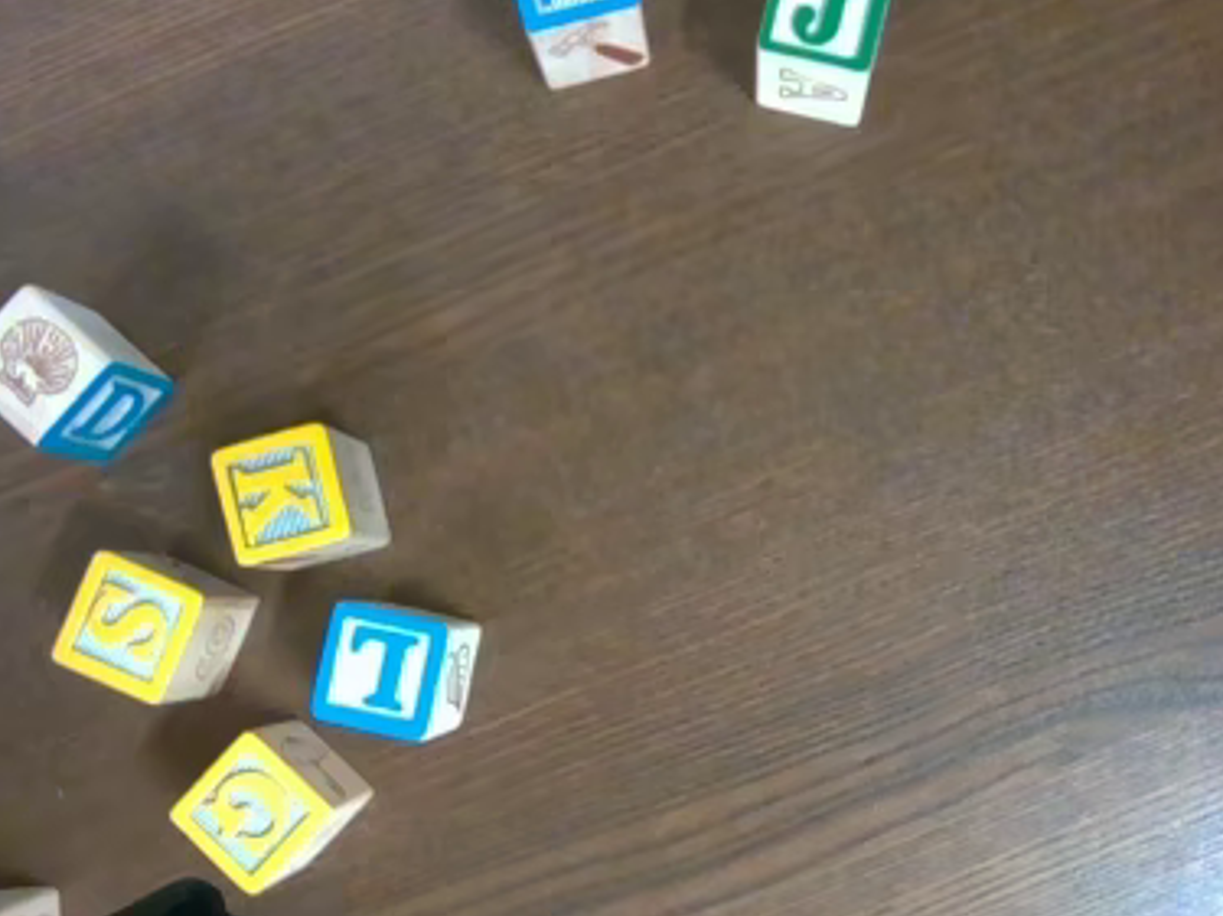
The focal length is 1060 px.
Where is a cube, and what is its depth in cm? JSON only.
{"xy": [154, 627], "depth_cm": 26.4}
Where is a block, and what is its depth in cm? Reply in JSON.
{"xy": [76, 386], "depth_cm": 26.6}
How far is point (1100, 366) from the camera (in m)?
0.297
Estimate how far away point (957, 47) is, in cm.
30.2
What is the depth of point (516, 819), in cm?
29.2
